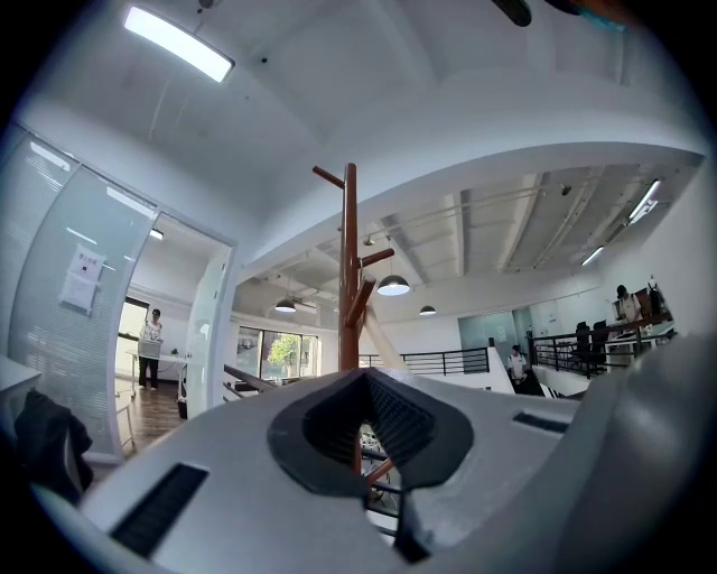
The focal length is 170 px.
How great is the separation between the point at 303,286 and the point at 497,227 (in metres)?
5.983

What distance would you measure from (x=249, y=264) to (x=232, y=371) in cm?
123.7

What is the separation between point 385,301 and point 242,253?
5.733 m

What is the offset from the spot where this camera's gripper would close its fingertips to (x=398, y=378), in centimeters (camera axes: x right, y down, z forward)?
(1.3, 0.0, -2.2)

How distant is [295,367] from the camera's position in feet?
19.278

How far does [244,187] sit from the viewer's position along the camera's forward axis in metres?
1.957

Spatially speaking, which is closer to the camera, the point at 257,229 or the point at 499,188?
the point at 257,229

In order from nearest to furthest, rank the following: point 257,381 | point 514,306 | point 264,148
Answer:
point 257,381 < point 264,148 < point 514,306

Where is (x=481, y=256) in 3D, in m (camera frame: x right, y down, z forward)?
(3.781, -0.904, 4.635)

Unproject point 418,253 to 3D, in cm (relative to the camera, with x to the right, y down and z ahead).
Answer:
(165.8, -89.2, 468.3)

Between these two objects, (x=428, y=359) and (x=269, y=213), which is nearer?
(x=269, y=213)

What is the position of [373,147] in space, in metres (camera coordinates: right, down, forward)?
(0.121, -1.296, 1.336)

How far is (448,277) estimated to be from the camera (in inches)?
230.66

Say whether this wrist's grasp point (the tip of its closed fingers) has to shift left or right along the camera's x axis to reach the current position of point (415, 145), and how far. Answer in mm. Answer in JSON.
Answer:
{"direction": "right", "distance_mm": 403}

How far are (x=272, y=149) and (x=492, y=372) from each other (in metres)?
6.941

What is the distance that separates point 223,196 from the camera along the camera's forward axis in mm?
1688

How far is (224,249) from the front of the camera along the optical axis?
180.3 cm

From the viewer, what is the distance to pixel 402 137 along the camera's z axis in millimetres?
1163

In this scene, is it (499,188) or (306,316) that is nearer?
(499,188)

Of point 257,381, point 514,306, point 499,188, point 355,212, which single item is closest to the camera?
point 355,212

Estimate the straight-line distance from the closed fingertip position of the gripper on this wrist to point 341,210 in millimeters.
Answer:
1209

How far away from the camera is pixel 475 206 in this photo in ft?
9.634

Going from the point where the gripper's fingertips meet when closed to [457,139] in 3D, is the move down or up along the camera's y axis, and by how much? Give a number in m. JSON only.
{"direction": "up", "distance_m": 1.028}

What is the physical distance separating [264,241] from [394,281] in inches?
74.65

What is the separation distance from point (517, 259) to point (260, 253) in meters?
6.796

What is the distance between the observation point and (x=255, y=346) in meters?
4.864

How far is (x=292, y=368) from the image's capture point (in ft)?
18.965
